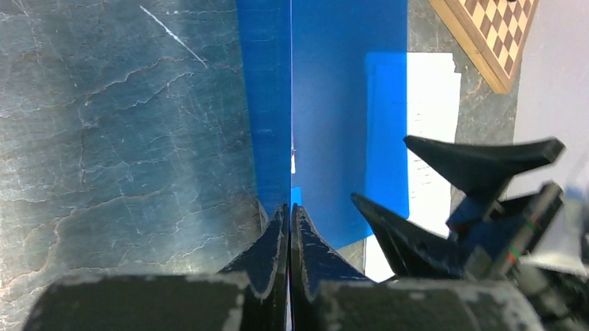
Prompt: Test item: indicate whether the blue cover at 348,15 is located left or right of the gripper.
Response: right

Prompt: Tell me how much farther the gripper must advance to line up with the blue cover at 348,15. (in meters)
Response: 0.309 meters

